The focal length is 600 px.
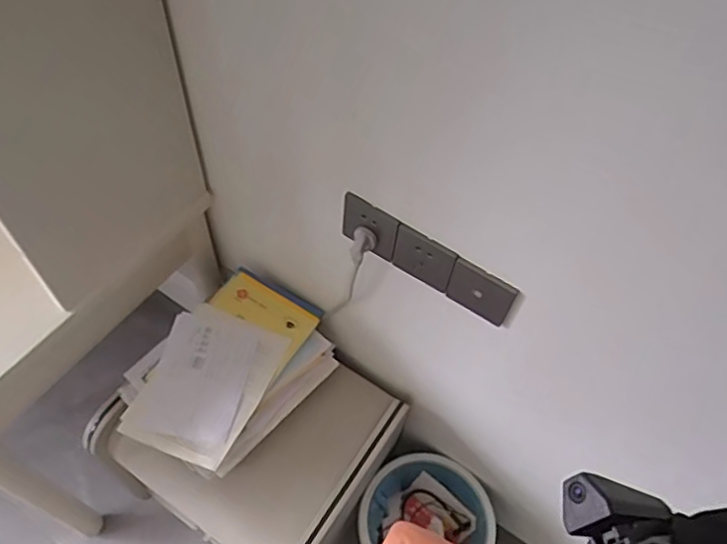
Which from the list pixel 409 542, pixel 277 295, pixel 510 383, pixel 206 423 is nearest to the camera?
pixel 409 542

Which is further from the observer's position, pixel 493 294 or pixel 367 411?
pixel 367 411

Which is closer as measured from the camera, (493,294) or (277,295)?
(493,294)

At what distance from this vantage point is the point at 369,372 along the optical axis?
3.710ft

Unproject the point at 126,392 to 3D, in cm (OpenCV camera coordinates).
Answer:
(-39.4, 20.1, 99.6)

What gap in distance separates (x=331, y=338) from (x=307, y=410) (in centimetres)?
13.9

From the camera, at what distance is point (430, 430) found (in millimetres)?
1163

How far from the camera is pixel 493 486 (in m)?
1.192

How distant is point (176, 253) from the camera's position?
3.461ft

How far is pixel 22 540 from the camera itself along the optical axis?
1.322m

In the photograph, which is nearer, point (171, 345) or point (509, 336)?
point (509, 336)

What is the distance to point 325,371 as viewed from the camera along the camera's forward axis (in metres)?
1.065

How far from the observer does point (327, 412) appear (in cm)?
108.6

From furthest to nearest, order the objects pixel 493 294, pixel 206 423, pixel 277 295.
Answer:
1. pixel 277 295
2. pixel 206 423
3. pixel 493 294

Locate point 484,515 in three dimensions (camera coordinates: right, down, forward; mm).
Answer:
(241, 487, 1196)

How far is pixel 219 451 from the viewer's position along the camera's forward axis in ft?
3.005

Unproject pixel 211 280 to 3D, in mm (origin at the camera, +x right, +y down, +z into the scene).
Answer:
(-298, 17, 1172)

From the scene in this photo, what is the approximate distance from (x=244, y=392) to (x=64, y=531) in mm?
715

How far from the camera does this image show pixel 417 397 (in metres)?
1.098

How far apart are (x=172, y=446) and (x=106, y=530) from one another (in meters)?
0.618

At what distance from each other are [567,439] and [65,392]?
1.172m

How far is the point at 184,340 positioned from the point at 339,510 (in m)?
0.422

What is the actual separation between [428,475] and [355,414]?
274mm
